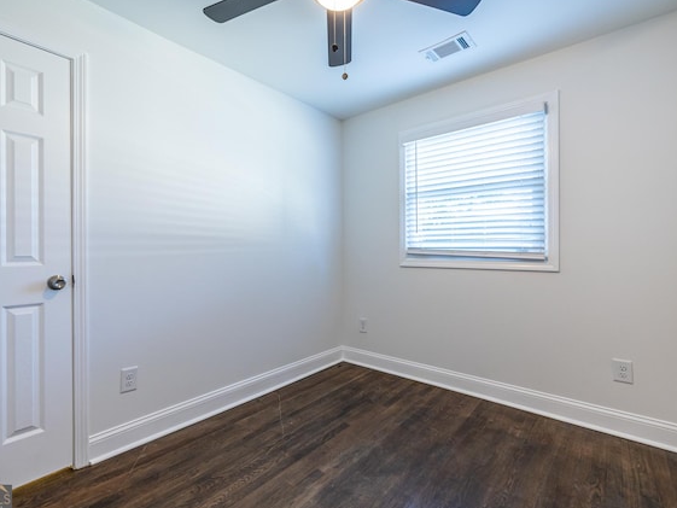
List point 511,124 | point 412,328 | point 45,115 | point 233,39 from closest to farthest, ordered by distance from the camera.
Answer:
point 45,115
point 233,39
point 511,124
point 412,328

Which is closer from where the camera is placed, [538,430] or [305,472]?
[305,472]

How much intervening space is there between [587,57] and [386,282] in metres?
2.06

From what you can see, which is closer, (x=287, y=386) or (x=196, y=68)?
(x=196, y=68)

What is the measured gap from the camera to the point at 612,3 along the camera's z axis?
5.97 ft

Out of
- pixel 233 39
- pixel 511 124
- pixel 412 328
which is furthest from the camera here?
pixel 412 328

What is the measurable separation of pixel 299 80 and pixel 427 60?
0.93 metres

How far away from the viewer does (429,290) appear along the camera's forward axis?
2814 millimetres

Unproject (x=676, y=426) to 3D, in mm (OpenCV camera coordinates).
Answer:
(1837, 942, 1938)

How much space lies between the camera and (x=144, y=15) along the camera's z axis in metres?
1.78

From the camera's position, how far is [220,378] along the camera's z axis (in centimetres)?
229

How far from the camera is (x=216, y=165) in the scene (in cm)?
225

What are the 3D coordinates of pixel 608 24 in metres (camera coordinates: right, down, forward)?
(1.54, -1.32, 2.01)

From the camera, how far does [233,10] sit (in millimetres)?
1457

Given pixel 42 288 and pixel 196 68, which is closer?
pixel 42 288

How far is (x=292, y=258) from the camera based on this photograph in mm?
2828

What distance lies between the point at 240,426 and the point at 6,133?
197 centimetres

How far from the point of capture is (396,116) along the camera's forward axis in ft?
9.77

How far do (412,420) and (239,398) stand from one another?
1.21 meters

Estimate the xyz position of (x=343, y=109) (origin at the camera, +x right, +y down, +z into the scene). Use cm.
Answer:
(4, -133, 308)

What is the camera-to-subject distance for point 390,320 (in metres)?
3.04

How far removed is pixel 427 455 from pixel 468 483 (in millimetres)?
248

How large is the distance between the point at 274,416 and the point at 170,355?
2.59 feet
